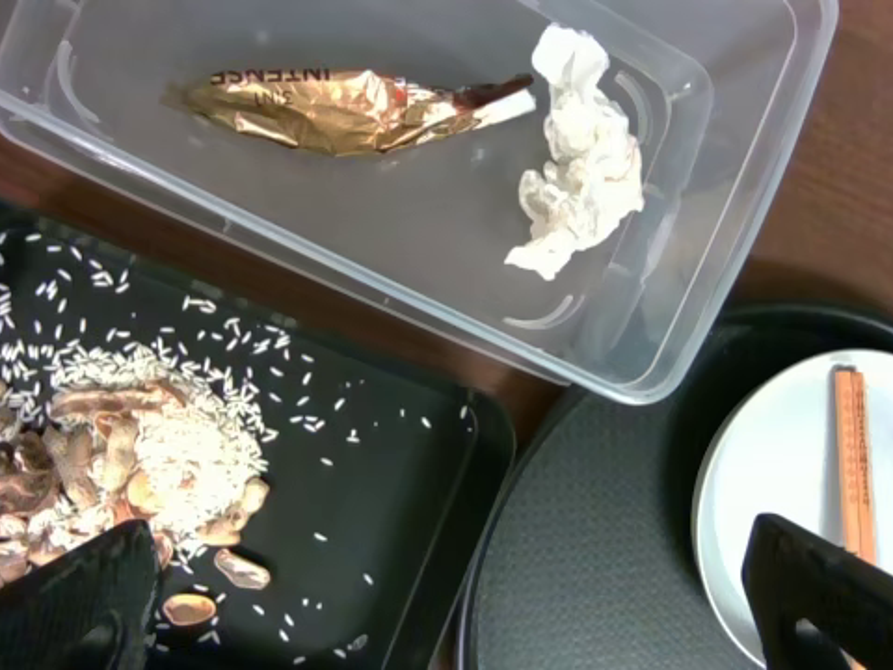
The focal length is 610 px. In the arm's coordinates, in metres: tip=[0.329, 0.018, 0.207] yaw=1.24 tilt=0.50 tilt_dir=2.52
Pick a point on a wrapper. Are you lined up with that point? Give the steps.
Wrapper: at (337, 112)
Where the gripper would land: (388, 408)
Gap right in the image ~ -0.027 m
Gap up in the image ~ 0.139 m
Image right, in the arm's axes = (cos(yaw), sin(yaw)) = (cos(1.24), sin(1.24)) = (0.325, 0.946)
Image up, in the arm's axes = (-sin(yaw), cos(yaw)) = (-0.946, 0.325)
Move = gap right * image right + gap up * image up = -0.027 * (0.325, 0.946) + 0.139 * (-0.946, 0.325) = (-0.140, 0.020) m
New position = tip + move = (0.329, 0.018) + (-0.140, 0.020) = (0.189, 0.038) m
Distance to move = sqrt((-0.140)**2 + 0.020**2) = 0.141 m
Lined up (within 0.02 m)? 0.141 >= 0.02, so no
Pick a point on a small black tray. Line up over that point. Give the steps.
Small black tray: at (395, 503)
Where the gripper would land: (388, 408)
Gap right in the image ~ 0.003 m
Gap up in the image ~ -0.050 m
Image right, in the arm's axes = (cos(yaw), sin(yaw)) = (cos(1.24), sin(1.24)) = (0.325, 0.946)
Image up, in the arm's axes = (-sin(yaw), cos(yaw)) = (-0.946, 0.325)
Move = gap right * image right + gap up * image up = 0.003 * (0.325, 0.946) + (-0.050) * (-0.946, 0.325) = (0.048, -0.013) m
New position = tip + move = (0.329, 0.018) + (0.048, -0.013) = (0.377, 0.005) m
Distance to move = sqrt(0.048**2 + (-0.013)**2) = 0.050 m
Lined up to begin with (within 0.02 m)? 0.050 >= 0.02, so no
